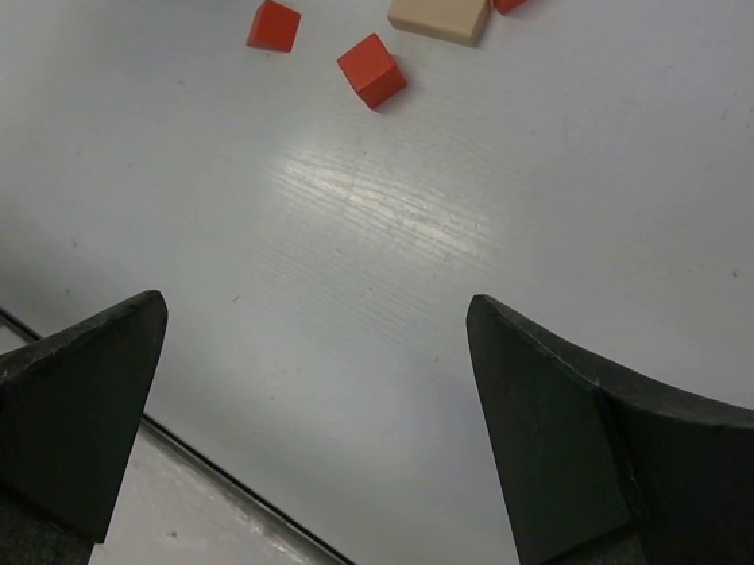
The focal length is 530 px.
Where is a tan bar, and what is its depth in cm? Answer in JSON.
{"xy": [439, 10], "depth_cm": 32.8}
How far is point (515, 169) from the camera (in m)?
0.31
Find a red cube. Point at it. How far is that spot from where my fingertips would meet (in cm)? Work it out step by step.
Where the fingertips would meet: at (313, 305), depth ≈ 14.9 cm
Red cube: at (274, 24), depth ≈ 37.7 cm
Ahead = object depth − fingertip depth = 37.7 − 14.9 = 22.8 cm
Right of the fingertips ≈ -3.7 cm
Down from the fingertips ≈ -17.1 cm
Distance = √(ahead² + right² + down²) = √(22.8² + (-3.7)² + (-17.1)²) = 28.7 cm
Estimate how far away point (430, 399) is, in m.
0.32
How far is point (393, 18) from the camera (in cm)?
34.2
